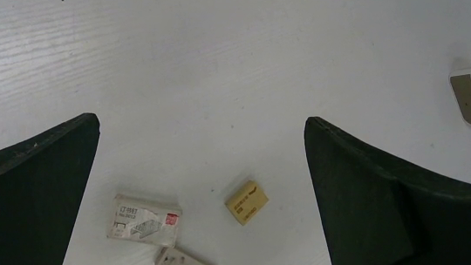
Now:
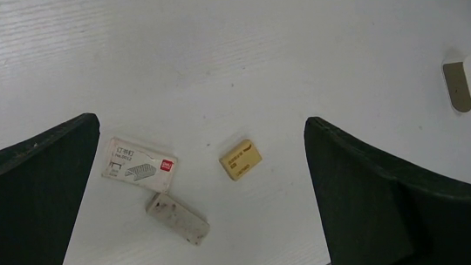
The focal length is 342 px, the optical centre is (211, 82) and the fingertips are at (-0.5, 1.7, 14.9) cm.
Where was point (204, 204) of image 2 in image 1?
[213, 252]
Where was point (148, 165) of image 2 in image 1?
[153, 221]
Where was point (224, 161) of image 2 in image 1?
[230, 206]
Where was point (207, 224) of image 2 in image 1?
out of view
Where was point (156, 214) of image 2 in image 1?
out of view
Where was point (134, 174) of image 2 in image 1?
[140, 232]
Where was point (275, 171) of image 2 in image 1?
[283, 209]
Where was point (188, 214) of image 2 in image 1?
[198, 264]
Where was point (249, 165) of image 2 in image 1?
[255, 208]
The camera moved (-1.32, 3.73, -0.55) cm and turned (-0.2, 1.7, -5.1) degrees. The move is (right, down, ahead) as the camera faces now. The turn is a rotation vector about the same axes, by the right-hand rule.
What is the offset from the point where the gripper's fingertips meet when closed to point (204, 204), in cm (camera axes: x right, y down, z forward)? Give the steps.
Match in image 1: (213, 252)
Lens distortion: small
Without the rotation = (213, 252) rotated by (0.2, -1.7, 5.1) degrees = (188, 250)
Parallax in y = 250 - 204 = 46 px
Pixels from centre = 250 - 82 = 168 px
Depth = (focal length * move down - pixels from centre * move ahead) / parallax = (342 * 3.73 - 168 * (-0.55)) / 46 = (1275.66 - (-92.4)) / 46 = 1368.06 / 46 = 29.7 cm
Right of the camera = (x - centre x) * depth / focal length = (204 - 211) * 29.7 / 342 = -0.6 cm
Down from the camera = (y - centre y) * depth / focal length = (204 - 82) * 29.7 / 342 = 10.6 cm
From the fingertips = (right, down, depth) - fingertips = (-0.6, 10.6, 29.7) - (-0.5, 1.7, 14.9) = (-0.1, 8.9, 14.8) cm
Between the fingers? no
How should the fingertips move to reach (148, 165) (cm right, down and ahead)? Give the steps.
Match in image 1: (153, 221)
Lens distortion: small
Without the rotation = (153, 221) rotated by (0.2, -1.7, 5.1) degrees = (130, 214)
Parallax in y = 214 - 165 = 49 px
Pixels from centre = 214 - 82 = 132 px
Depth = (focal length * move down - pixels from centre * move ahead) / parallax = (342 * 3.73 - 132 * (-0.55)) / 49 = (1275.66 - (-72.6)) / 49 = 1348.26 / 49 = 27.5 cm
Right of the camera = (x - centre x) * depth / focal length = (148 - 211) * 27.5 / 342 = -5.1 cm
Down from the camera = (y - centre y) * depth / focal length = (165 - 82) * 27.5 / 342 = 6.7 cm
From the fingertips = (right, down, depth) - fingertips = (-5.1, 6.7, 27.5) - (-0.5, 1.7, 14.9) = (-4.6, 5.0, 12.6) cm
Between the fingers? no
